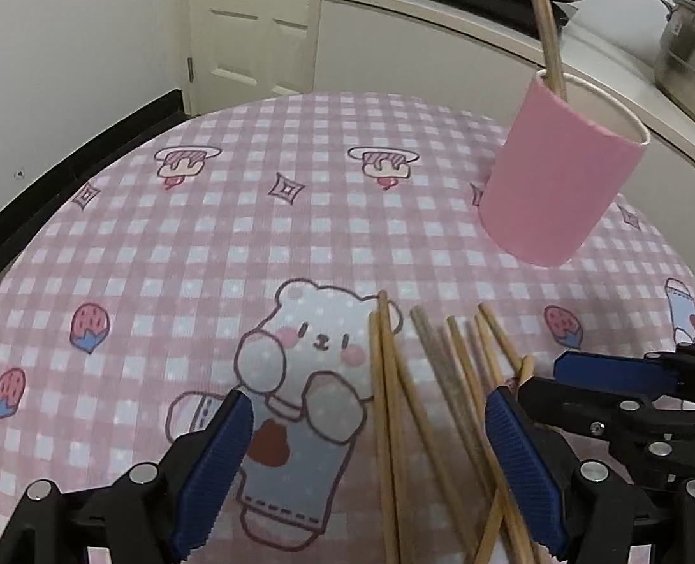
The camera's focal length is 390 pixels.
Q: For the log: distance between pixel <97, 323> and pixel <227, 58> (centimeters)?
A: 138.8 centimetres
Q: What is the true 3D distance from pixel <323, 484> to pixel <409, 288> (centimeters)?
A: 11.4 centimetres
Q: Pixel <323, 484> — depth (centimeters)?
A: 15.0 centimetres
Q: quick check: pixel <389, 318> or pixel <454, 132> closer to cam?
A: pixel <389, 318>
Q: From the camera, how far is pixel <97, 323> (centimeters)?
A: 18.2 centimetres
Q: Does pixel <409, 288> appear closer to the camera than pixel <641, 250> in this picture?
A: yes
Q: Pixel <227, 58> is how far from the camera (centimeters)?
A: 124.2 centimetres
